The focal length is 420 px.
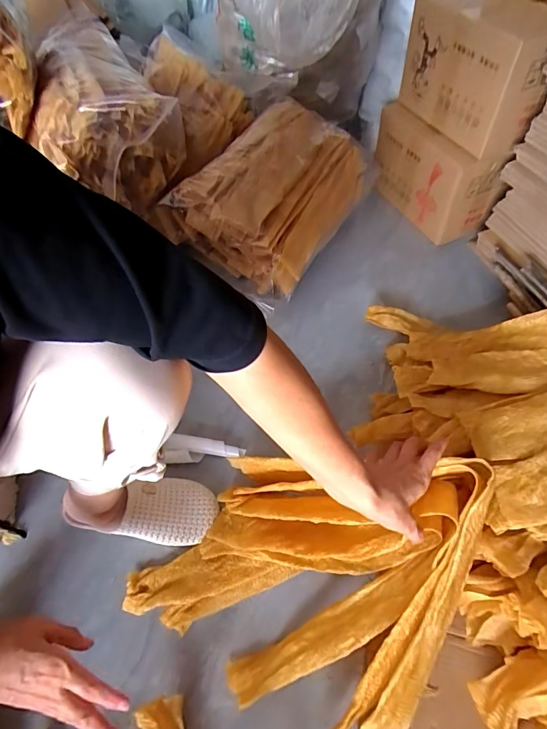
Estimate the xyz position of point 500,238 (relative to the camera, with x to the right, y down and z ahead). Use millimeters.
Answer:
(455, -253, 837)

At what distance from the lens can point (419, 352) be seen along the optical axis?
0.731 m

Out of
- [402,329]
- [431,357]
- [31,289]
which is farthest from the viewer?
[402,329]

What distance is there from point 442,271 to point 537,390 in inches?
14.34

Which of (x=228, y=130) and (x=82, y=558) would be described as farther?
(x=228, y=130)

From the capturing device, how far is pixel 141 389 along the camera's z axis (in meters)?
0.306

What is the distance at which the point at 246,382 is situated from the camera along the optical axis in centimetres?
32.8

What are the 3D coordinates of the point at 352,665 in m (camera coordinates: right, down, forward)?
(0.103, 0.391, 0.541)

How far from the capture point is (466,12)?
2.332 feet

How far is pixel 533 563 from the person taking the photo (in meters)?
0.489

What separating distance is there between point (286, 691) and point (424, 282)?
758mm

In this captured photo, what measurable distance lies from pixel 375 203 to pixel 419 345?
45.6 centimetres

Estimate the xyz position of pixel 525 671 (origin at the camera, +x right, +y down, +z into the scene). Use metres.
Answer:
(0.270, 0.329, 0.446)

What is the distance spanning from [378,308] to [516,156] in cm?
35.7

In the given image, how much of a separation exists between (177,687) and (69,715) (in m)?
0.168

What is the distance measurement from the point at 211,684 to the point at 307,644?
0.134 m

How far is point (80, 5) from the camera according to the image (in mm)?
1006

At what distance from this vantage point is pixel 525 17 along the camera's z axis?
682 millimetres

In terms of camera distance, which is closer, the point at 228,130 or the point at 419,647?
the point at 419,647

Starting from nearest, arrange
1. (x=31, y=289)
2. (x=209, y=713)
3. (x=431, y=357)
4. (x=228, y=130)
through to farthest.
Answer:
(x=31, y=289) → (x=209, y=713) → (x=431, y=357) → (x=228, y=130)

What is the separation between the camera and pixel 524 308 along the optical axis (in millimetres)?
785

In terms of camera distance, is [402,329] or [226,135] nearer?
[402,329]

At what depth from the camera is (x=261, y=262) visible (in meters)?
0.812
